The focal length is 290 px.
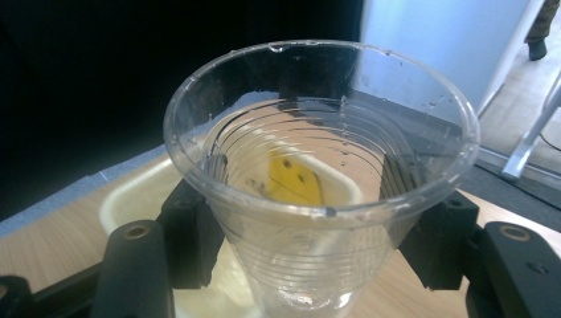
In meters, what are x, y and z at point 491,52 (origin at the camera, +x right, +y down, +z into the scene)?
(1.025, -0.515, 1.382)

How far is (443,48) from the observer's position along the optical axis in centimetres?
149.8

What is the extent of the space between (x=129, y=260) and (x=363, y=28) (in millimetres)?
1915

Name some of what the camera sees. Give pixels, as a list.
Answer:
- clear plastic cup (318, 199)

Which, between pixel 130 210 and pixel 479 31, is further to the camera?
pixel 479 31

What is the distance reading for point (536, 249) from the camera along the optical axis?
0.06 m

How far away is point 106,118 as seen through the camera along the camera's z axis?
104.8 cm

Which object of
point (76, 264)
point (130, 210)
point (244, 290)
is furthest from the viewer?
point (76, 264)

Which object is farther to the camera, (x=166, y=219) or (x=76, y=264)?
(x=76, y=264)

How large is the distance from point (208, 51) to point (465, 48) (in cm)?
126.0

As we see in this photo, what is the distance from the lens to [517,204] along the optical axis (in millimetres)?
1266

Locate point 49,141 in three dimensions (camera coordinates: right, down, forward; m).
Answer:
(-0.761, -0.058, 0.943)

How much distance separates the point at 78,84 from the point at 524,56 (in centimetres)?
337.8

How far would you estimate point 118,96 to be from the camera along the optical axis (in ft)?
3.42

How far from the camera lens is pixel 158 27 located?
40.59 inches

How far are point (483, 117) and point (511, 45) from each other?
537 mm

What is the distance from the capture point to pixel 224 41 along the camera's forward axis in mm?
1252

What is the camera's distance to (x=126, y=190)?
231 millimetres
